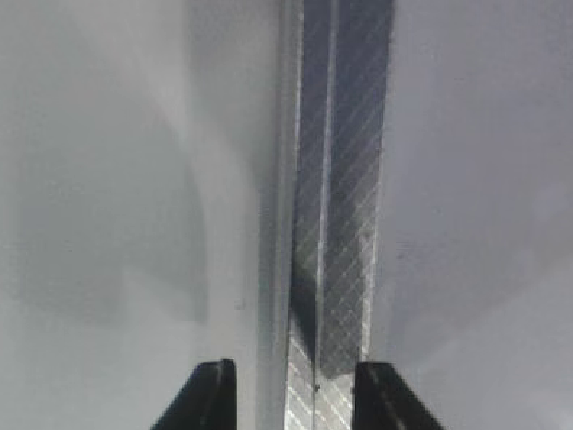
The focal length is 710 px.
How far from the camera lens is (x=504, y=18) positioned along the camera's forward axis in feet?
0.446

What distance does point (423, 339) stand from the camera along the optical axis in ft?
0.511

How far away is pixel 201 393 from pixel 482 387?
0.085 meters

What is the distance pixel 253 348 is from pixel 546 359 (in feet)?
0.223

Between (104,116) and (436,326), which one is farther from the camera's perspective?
(436,326)

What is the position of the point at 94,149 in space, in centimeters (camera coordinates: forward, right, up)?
(13.1, -3.5, 1.2)

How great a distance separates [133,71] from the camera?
0.128 m

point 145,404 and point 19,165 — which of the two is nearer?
point 19,165

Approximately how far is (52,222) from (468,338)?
0.091m

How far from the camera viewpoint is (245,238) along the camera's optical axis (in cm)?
14.2

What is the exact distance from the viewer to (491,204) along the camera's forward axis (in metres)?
0.148

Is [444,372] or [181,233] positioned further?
[444,372]

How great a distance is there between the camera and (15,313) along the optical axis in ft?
0.455

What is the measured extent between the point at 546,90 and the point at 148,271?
3.40 inches

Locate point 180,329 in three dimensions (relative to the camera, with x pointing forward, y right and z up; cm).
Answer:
(14.6, -2.2, -2.4)

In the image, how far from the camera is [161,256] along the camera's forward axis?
0.140 m

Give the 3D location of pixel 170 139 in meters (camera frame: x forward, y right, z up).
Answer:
(0.133, -0.022, 0.014)

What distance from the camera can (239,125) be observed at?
0.442 feet

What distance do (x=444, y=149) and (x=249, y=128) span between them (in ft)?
0.129

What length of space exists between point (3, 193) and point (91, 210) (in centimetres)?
1.6

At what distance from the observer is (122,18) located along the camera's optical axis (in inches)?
4.93
